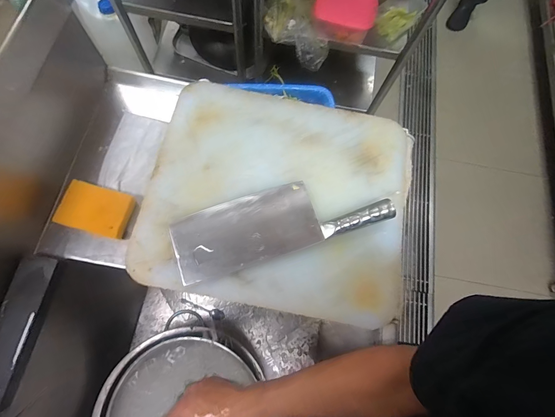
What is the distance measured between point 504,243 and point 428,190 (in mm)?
532

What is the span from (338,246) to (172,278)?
0.786 feet

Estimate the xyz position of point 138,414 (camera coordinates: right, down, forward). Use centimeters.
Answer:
(-28.7, 42.4, 61.0)

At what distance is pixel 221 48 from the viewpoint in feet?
4.346

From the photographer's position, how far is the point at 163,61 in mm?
1527

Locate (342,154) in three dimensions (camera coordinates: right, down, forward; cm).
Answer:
(10.8, -8.9, 49.2)

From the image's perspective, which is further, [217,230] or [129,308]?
[129,308]

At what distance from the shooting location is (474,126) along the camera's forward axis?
6.337 feet

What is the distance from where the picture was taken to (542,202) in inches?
57.53

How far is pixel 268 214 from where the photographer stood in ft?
1.455

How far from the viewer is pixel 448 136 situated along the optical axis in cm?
208.1

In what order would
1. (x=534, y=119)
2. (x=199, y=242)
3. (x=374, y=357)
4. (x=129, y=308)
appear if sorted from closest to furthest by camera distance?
(x=374, y=357) < (x=199, y=242) < (x=129, y=308) < (x=534, y=119)

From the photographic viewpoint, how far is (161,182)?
45.4cm

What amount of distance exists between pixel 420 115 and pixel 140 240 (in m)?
1.616

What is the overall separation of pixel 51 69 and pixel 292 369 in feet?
2.744

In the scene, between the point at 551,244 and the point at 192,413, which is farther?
the point at 551,244

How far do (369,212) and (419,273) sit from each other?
3.671 feet

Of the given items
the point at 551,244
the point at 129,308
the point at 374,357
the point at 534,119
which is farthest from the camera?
the point at 534,119

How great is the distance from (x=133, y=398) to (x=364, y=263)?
0.563 m

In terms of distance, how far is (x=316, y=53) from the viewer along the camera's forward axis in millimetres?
1086

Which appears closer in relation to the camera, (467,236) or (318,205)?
(318,205)

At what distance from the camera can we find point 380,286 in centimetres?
43.3

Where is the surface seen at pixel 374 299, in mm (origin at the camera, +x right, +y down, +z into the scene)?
(139, 129, 424)
